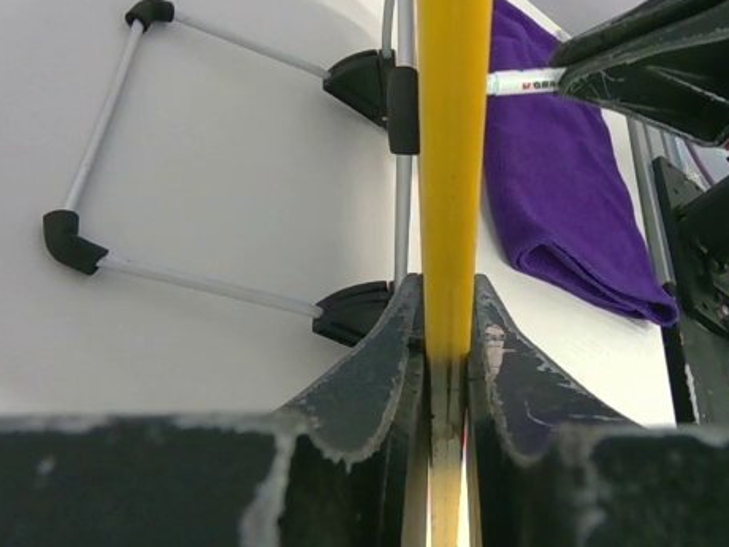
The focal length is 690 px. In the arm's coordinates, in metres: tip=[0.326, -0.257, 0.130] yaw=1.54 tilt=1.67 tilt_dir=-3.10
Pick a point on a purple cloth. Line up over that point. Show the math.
Purple cloth: at (561, 203)
Going straight down, the gripper lands at: (224, 490)
Error right in the picture ≈ 0.169 m
Error up in the picture ≈ 0.227 m
Picture right, in the arm's axes = (cos(yaw), sin(yaw)) = (cos(1.54), sin(1.54)) = (0.031, 1.000)
Picture up, in the arm's axes = (-sin(yaw), cos(yaw)) = (-1.000, 0.031)
Move = error right × picture right + error up × picture up = 0.169 × (0.031, 1.000) + 0.227 × (-1.000, 0.031) = (-0.222, 0.176) m
New position = tip + move = (0.326, -0.257) + (-0.222, 0.176) = (0.104, -0.081) m
Length of the move = √((-0.222)² + 0.176²) = 0.283 m
Lined up to begin with (within 0.02 m)? 0.283 ≥ 0.02, so no
